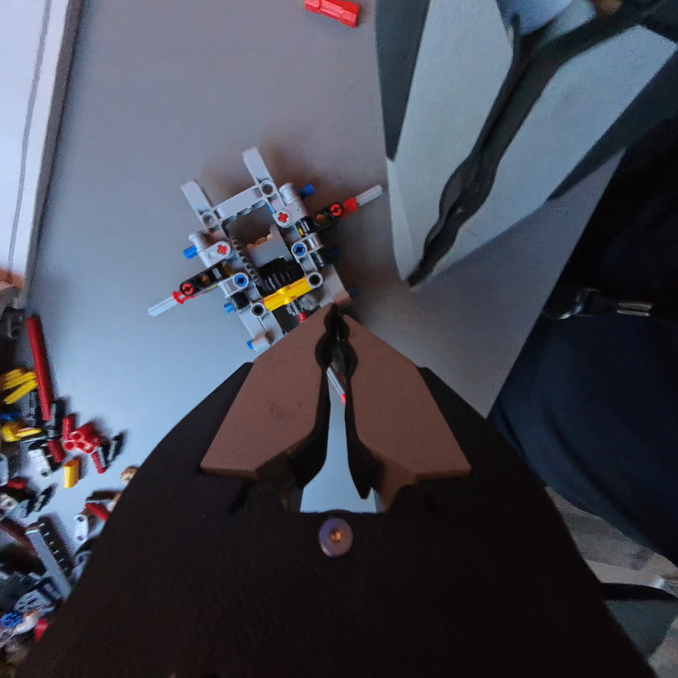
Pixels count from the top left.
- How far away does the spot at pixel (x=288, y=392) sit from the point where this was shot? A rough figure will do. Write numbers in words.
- nine centimetres
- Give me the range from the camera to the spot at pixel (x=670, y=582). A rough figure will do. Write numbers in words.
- one hundred twenty-seven centimetres
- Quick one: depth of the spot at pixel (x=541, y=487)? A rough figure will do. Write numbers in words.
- six centimetres
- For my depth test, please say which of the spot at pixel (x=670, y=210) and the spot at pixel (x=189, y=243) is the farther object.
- the spot at pixel (x=670, y=210)
